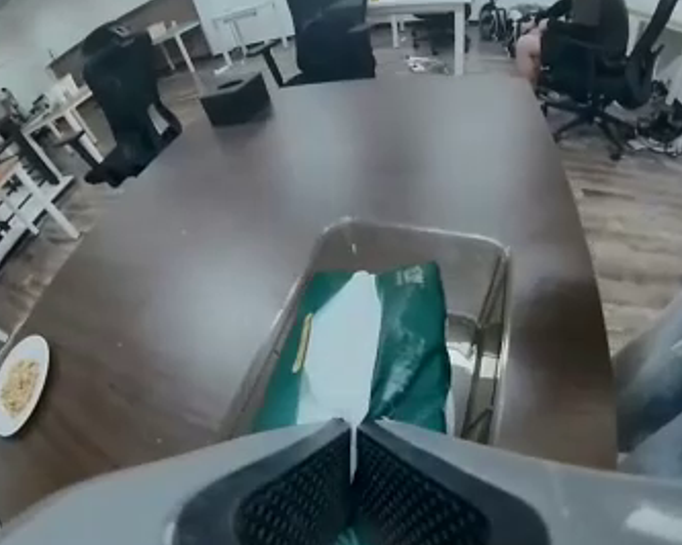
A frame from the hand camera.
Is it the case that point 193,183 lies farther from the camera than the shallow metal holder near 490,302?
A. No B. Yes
B
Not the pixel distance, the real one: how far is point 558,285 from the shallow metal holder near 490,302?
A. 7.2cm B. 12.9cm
A
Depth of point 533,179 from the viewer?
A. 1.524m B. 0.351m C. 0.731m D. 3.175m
B
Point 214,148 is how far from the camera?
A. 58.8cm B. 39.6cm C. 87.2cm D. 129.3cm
A
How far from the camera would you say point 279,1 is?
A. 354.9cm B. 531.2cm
A
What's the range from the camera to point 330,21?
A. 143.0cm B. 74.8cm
A
